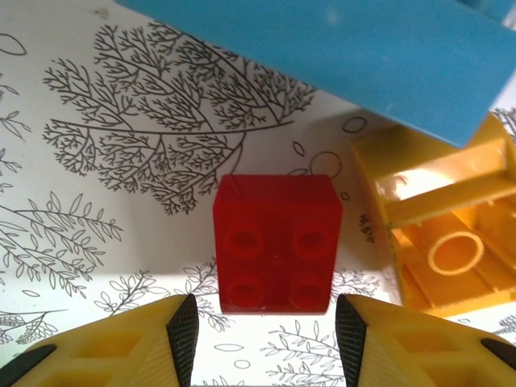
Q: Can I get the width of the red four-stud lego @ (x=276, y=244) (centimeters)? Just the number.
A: 3.1
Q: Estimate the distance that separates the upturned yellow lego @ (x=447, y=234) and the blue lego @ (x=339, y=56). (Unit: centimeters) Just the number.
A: 5.2
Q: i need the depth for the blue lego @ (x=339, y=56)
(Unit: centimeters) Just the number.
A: 5.0
